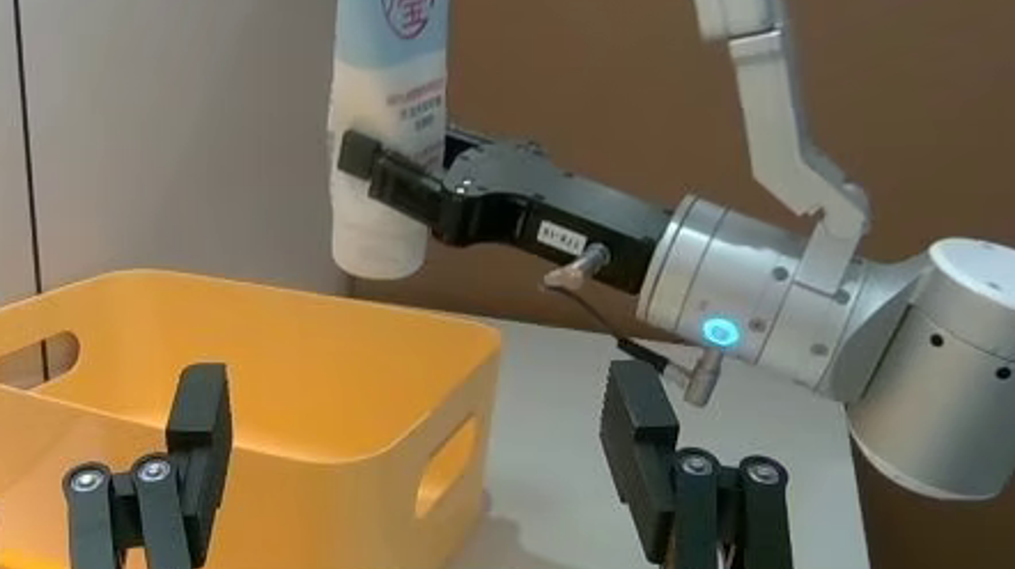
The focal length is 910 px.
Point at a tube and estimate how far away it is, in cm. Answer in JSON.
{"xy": [386, 92], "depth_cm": 39.9}
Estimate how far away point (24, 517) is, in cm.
46.8
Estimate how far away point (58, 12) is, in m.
0.575
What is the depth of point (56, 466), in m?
0.443
